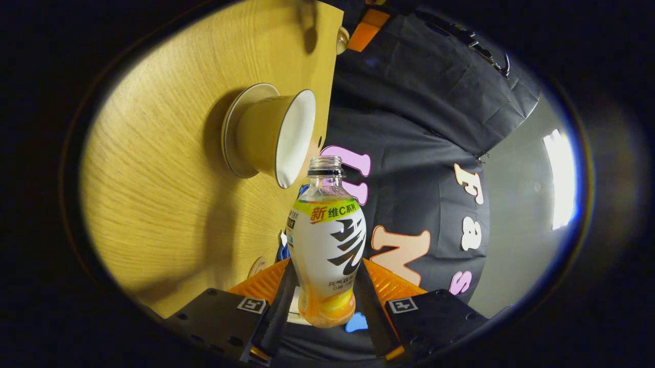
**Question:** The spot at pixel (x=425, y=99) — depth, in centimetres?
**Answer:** Approximately 71.9cm

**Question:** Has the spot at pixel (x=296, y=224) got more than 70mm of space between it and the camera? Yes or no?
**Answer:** Yes

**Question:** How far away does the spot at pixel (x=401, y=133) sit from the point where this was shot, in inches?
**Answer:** Approximately 29.2in

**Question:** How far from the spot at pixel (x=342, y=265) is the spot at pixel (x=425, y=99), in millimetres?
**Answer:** Approximately 1064mm

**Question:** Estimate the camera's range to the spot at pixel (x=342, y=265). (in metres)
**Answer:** Approximately 0.104m

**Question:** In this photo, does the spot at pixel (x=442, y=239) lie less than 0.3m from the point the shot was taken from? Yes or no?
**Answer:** No

